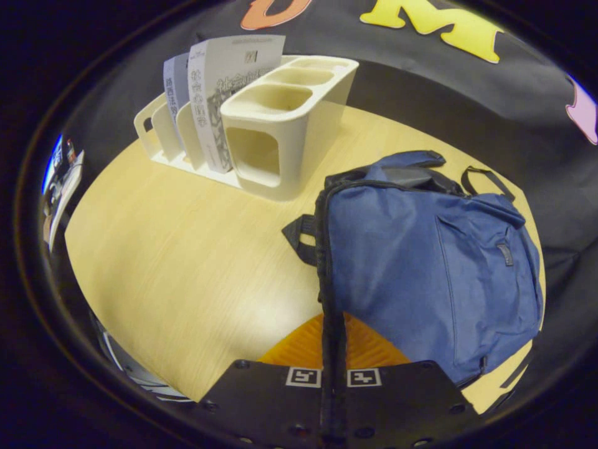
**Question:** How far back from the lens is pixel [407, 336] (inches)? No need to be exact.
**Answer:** approximately 6 in

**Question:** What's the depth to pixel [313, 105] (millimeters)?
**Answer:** approximately 166 mm

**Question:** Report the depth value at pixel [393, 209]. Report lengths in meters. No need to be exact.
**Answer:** approximately 0.23 m

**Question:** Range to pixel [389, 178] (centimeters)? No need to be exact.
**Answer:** approximately 24 cm

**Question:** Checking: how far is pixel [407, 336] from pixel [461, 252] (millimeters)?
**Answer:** approximately 149 mm

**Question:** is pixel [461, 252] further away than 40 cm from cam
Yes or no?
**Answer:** no

